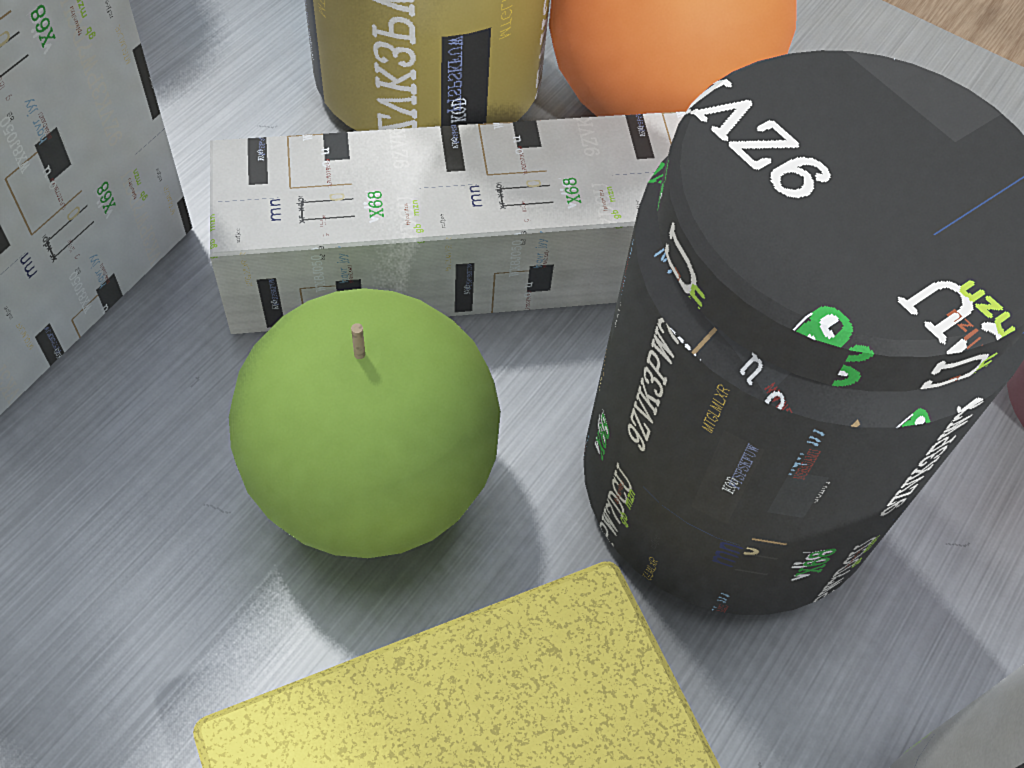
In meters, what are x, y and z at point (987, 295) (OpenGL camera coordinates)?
(0.081, 0.015, -0.193)

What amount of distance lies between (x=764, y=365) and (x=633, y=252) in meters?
0.038

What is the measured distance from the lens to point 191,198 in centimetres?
34.8

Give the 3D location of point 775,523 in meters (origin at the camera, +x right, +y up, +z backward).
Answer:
(0.055, -0.029, -0.237)

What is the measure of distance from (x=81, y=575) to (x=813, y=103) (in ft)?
0.670

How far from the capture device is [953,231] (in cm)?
20.1

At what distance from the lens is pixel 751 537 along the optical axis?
24.4cm

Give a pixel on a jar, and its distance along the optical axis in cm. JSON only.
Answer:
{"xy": [804, 324], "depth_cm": 18.9}

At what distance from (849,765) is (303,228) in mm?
190

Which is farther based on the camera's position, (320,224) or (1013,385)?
(1013,385)

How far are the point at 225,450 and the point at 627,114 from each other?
15.4cm

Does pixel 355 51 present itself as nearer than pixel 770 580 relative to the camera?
No

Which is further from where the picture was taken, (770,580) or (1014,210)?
(770,580)

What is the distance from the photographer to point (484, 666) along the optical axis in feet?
0.819

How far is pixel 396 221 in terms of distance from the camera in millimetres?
301

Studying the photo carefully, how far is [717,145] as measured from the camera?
208 mm

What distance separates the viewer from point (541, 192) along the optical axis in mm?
309

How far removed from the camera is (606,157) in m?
0.317
